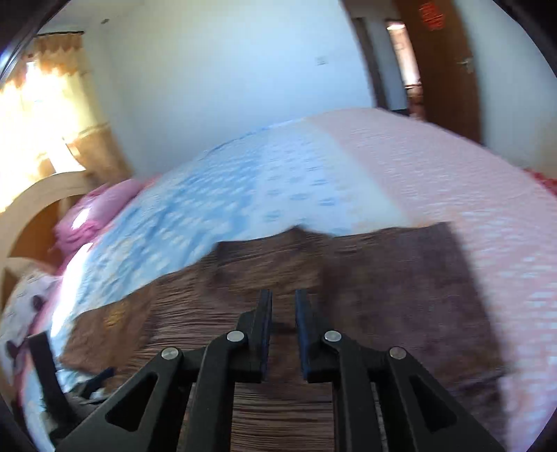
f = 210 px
Please estimate how far point (203, 64) lies from point (449, 285). In millimetres, please.
2327 millimetres
Need depth of point (200, 87) from the camera. In millimetres, please.
1573 millimetres
Next, the distance between point (223, 73) and point (271, 202). In millimetres, please.
1975 millimetres
